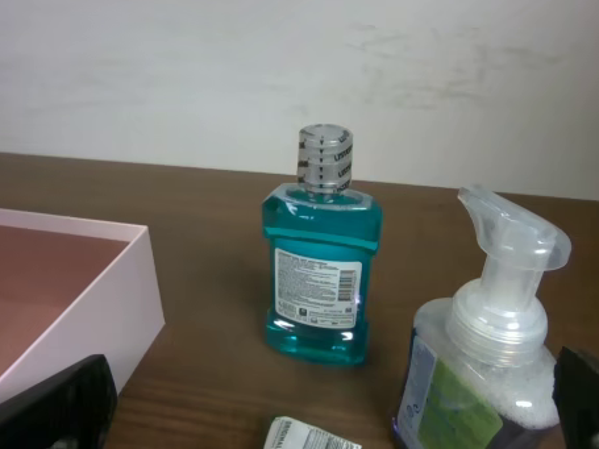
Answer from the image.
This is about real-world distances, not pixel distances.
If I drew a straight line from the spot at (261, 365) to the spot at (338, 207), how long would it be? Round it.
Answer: 14 centimetres
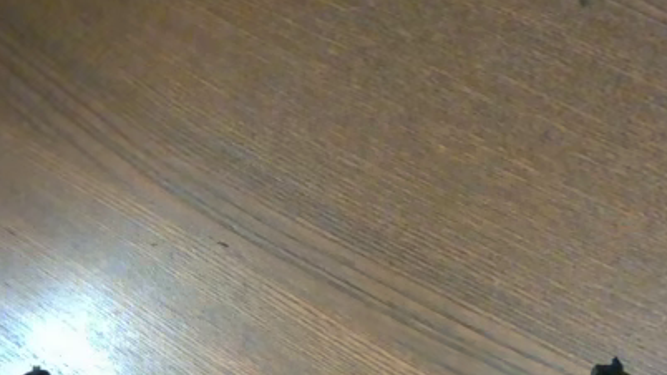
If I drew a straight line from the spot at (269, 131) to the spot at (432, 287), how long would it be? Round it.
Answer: 11 centimetres
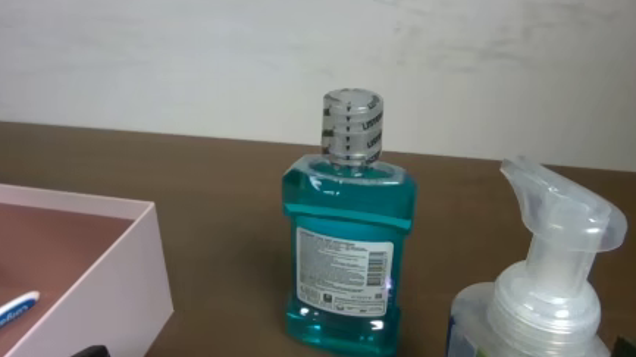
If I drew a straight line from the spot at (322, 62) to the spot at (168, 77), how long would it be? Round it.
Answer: 20 centimetres
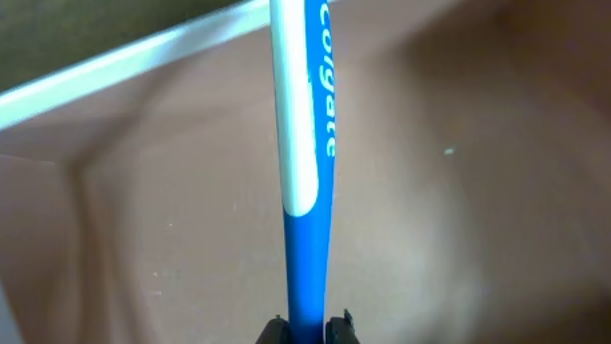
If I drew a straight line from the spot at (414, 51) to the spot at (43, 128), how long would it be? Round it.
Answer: 15 centimetres
